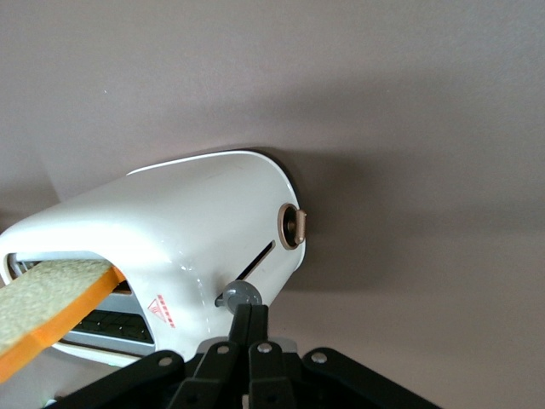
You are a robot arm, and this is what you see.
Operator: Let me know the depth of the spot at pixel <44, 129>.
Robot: ~433 millimetres
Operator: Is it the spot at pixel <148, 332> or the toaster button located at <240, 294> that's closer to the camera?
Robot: the toaster button located at <240, 294>
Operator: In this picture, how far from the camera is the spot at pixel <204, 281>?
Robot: ~188 millimetres
